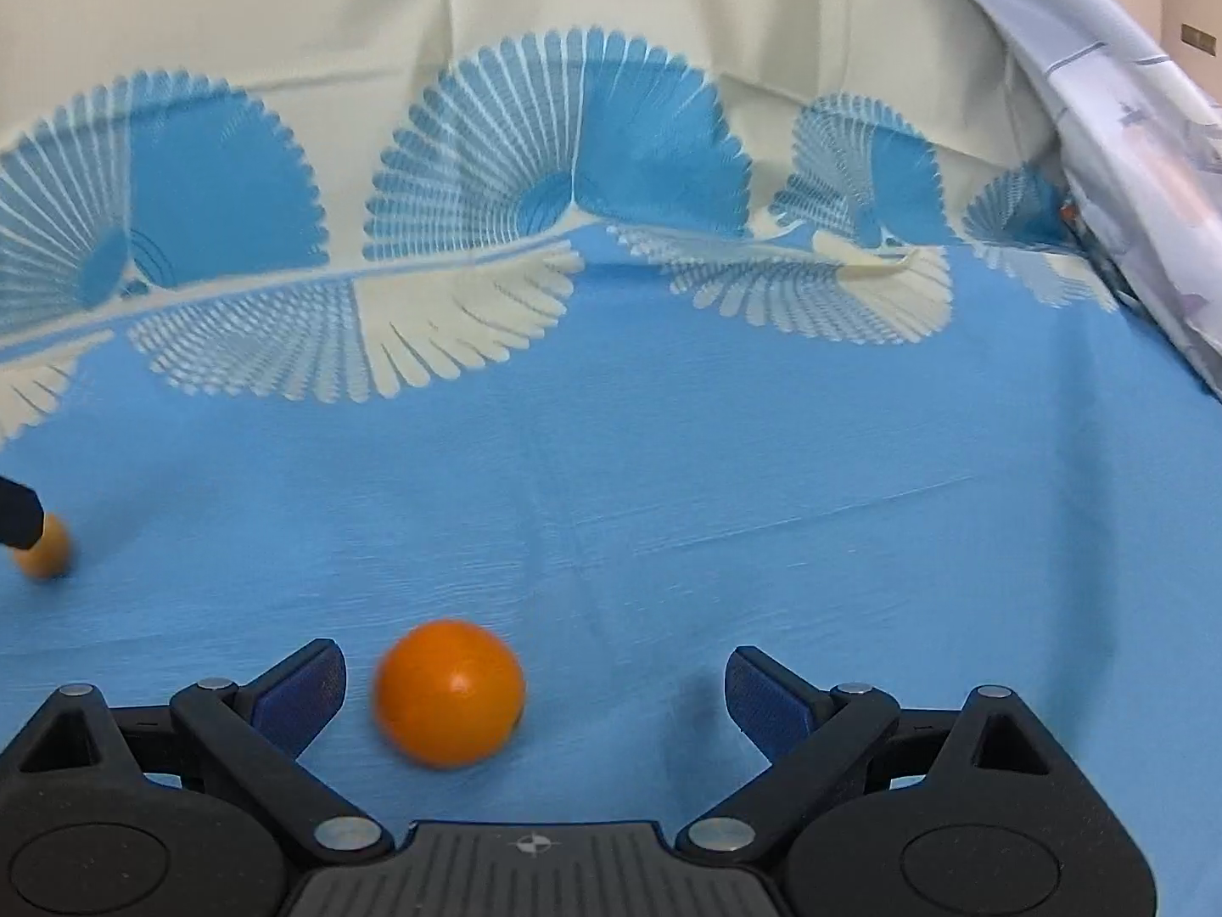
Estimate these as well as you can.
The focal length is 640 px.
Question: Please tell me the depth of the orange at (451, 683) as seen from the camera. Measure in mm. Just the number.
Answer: 139

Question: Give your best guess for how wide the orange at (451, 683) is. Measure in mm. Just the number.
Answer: 35

